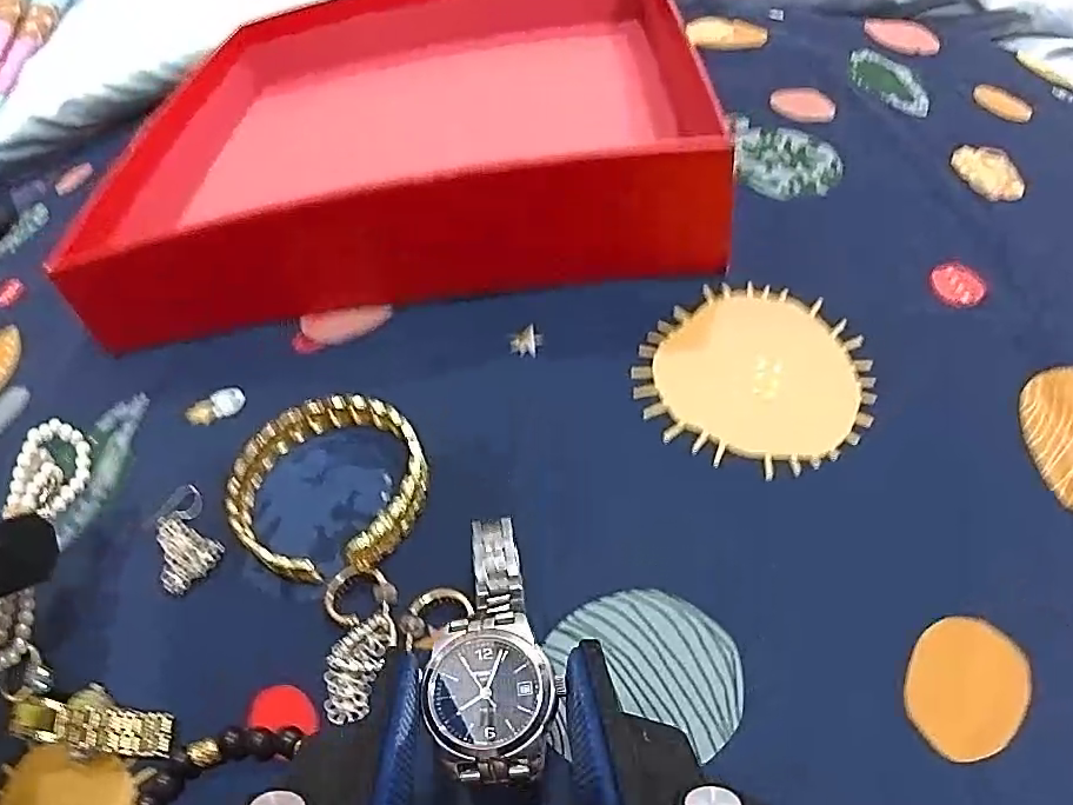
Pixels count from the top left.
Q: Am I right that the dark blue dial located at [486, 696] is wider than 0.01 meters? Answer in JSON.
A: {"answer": true}
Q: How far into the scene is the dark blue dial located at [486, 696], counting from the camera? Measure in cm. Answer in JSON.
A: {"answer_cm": 11.8}
